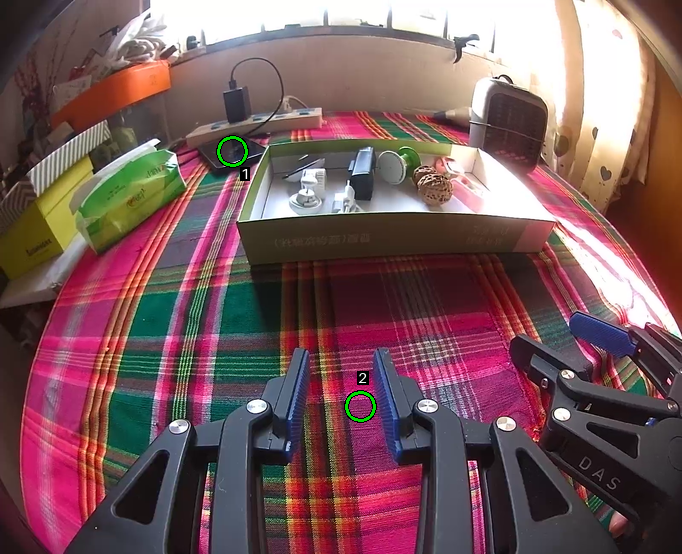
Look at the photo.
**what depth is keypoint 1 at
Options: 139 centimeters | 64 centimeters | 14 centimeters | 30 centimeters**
30 centimeters

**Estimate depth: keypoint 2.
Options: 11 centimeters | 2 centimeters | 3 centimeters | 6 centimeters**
11 centimeters

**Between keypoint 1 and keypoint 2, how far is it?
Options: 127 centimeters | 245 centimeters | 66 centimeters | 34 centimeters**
34 centimeters

